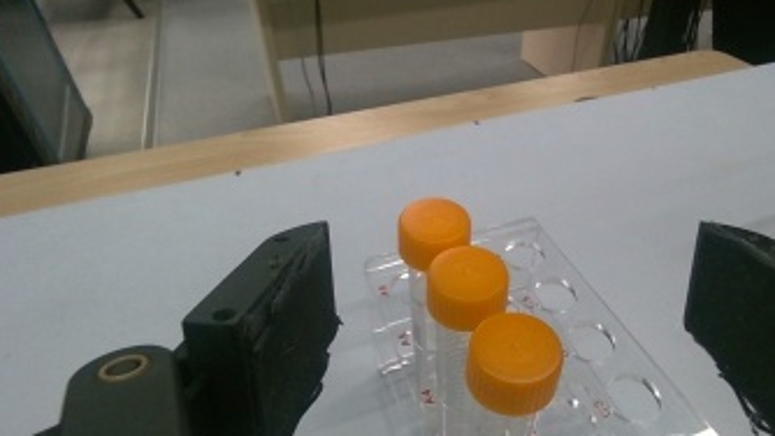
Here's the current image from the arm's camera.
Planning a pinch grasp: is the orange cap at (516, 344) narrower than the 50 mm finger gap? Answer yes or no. Yes
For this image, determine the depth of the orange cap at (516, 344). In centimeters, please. About 11.0 cm
